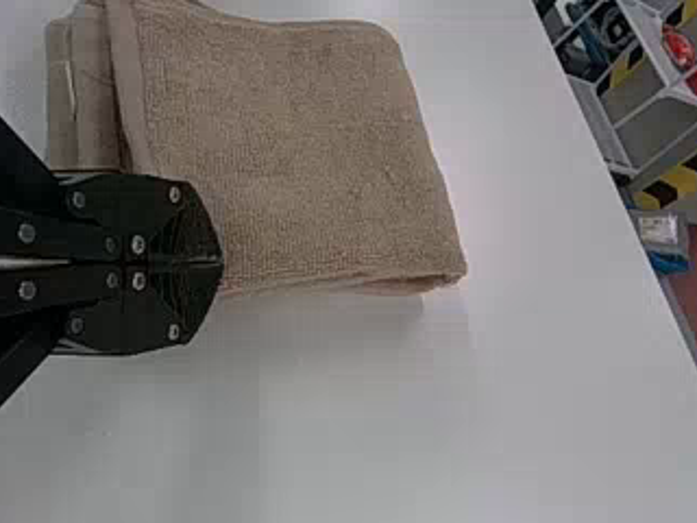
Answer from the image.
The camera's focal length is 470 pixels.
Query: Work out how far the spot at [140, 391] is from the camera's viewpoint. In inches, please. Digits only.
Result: 8.0
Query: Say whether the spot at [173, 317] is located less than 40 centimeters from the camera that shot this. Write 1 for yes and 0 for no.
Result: 1
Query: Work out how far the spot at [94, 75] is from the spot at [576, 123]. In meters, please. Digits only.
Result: 0.428
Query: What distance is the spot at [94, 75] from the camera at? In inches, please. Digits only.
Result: 8.9
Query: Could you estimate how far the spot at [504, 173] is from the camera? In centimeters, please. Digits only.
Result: 37.9
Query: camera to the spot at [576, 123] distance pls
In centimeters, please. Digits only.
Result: 46.6
